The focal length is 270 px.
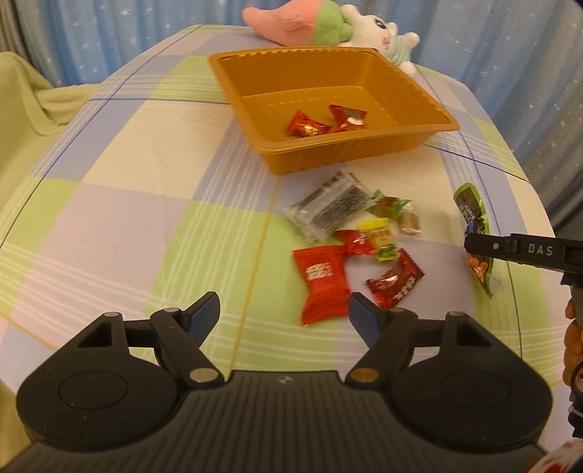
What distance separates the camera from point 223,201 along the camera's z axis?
0.831ft

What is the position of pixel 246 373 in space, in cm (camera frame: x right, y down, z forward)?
(-1.1, 3.4, 6.1)

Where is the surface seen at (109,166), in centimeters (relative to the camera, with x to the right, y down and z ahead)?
(-20.9, -8.0, 25.9)

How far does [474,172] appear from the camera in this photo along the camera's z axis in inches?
13.47

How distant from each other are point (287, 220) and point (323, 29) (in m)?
0.411

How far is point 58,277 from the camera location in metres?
0.184

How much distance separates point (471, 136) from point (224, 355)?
51.3 centimetres

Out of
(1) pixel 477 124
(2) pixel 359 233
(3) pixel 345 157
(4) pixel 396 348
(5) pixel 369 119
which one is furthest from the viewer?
(1) pixel 477 124

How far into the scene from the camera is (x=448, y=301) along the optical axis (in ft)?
0.742

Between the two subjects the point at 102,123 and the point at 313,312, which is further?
the point at 102,123

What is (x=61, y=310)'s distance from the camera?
170 mm

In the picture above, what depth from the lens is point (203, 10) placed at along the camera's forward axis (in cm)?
56.5

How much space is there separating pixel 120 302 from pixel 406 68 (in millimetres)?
636

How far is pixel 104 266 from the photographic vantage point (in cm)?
20.0

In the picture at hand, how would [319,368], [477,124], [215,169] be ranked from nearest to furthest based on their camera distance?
[319,368], [215,169], [477,124]

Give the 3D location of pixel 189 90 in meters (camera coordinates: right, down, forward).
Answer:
(-0.154, -0.221, 0.354)

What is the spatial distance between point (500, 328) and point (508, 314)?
24 millimetres

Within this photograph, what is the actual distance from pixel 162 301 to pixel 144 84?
1.227 ft

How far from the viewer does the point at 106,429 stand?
35mm

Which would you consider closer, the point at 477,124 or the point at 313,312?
the point at 313,312

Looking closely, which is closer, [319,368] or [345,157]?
[319,368]

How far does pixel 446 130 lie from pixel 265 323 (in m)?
0.292

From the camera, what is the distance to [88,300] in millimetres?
181
